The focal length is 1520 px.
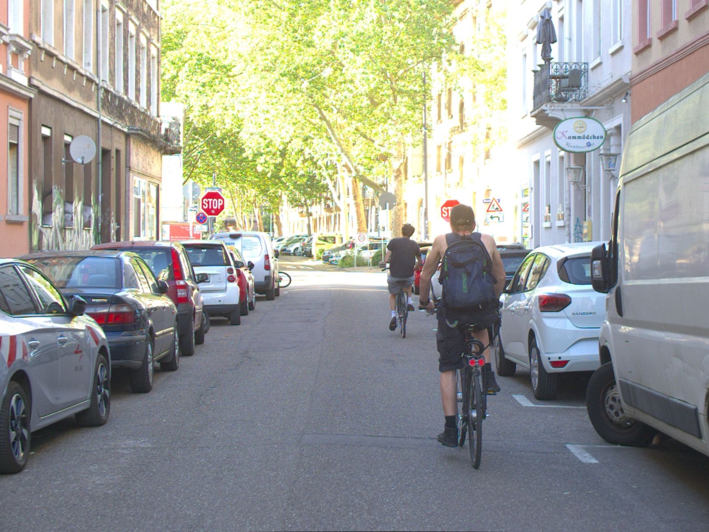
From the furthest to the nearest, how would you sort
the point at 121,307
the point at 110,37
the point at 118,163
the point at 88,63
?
the point at 118,163 → the point at 110,37 → the point at 88,63 → the point at 121,307

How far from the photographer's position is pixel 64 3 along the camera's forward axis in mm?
32310

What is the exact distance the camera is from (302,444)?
11.3 metres

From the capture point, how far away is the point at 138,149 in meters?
43.0

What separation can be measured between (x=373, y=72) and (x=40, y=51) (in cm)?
4290

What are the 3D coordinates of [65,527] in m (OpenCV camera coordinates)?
(-1.59, 1.43, 8.36)

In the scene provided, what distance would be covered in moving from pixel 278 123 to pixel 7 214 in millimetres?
53292

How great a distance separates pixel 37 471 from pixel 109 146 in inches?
939

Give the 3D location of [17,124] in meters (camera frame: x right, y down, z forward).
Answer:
(-6.15, -2.57, 27.81)

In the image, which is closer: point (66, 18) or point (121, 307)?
point (121, 307)

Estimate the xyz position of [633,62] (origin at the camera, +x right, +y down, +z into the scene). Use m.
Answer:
(5.75, -4.17, 31.29)

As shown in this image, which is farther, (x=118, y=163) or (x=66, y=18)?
(x=118, y=163)

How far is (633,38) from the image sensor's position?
31.9 m

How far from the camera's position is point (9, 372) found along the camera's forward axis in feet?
32.1

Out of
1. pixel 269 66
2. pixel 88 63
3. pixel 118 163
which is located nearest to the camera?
pixel 88 63

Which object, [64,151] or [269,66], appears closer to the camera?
[64,151]

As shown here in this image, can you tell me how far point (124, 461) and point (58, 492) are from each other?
1.27 metres

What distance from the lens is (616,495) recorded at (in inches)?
375

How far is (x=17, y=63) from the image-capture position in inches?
1091

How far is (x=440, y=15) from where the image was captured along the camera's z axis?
7249cm

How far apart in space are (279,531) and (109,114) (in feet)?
100.0

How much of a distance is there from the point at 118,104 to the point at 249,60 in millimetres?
37167

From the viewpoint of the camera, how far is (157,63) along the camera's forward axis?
47243 millimetres
